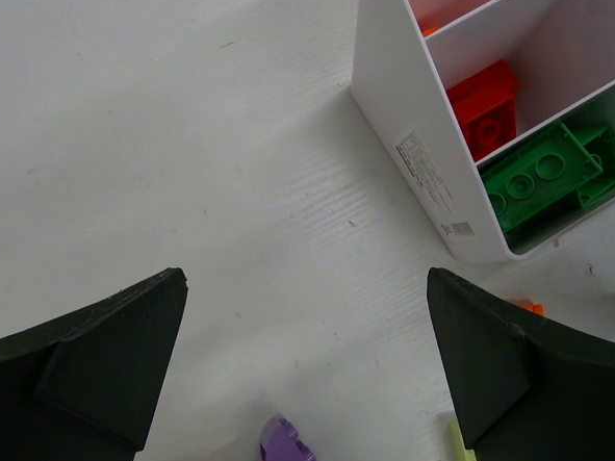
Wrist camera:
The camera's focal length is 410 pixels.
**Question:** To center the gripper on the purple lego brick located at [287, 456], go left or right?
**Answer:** left

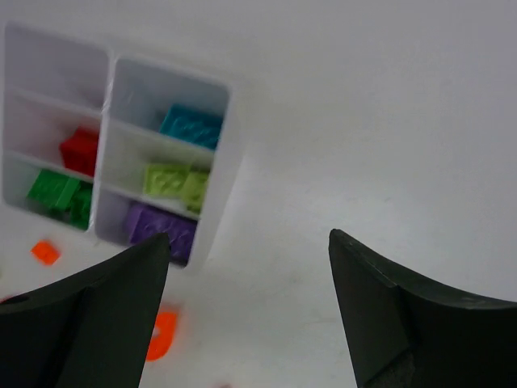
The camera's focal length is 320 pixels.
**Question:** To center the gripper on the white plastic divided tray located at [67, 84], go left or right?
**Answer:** left

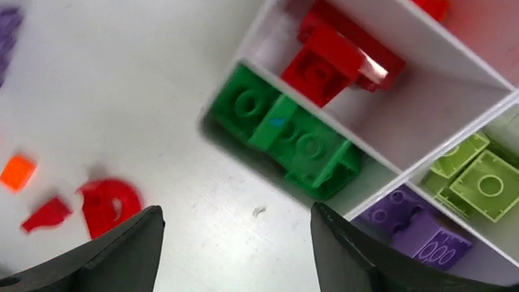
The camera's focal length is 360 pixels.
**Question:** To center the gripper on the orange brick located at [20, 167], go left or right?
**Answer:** left

